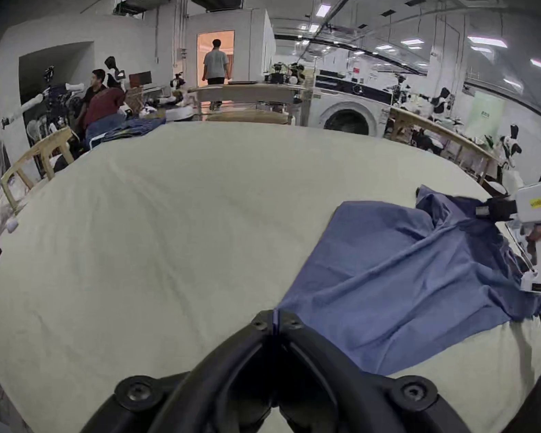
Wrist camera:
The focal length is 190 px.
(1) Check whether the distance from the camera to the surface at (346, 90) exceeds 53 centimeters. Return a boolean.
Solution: true
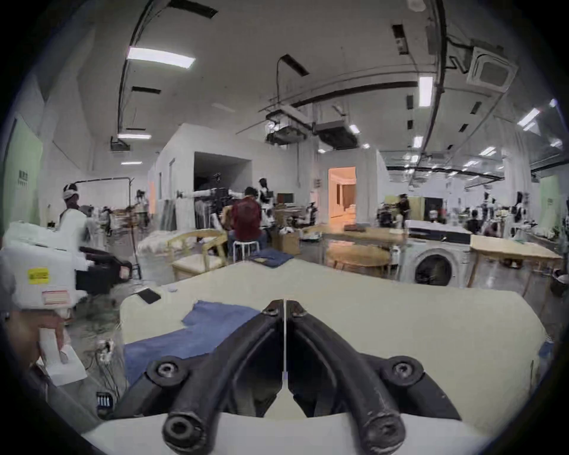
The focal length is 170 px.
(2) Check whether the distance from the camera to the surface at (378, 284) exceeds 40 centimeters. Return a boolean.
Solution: true
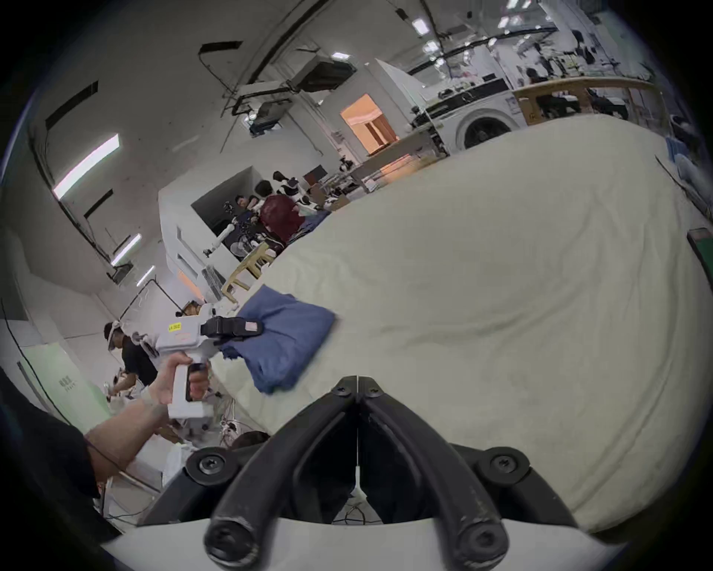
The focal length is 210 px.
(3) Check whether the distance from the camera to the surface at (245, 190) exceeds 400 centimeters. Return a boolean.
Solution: true
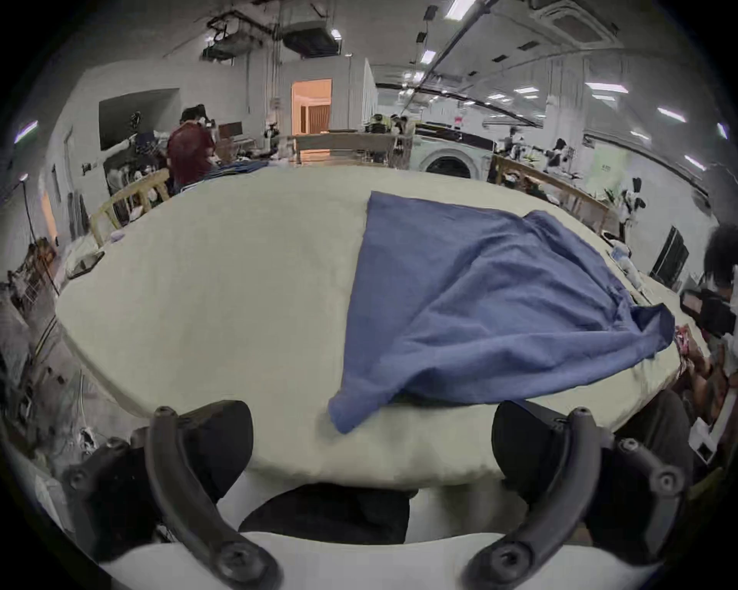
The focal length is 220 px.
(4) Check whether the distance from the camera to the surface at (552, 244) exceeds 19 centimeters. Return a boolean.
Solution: true
